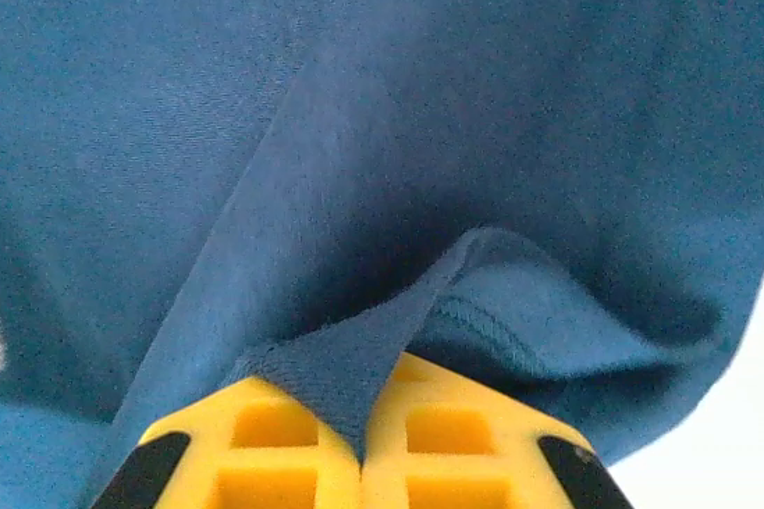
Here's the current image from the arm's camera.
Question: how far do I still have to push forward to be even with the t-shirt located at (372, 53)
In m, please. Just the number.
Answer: 0.049

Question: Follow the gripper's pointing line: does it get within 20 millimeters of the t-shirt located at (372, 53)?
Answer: No

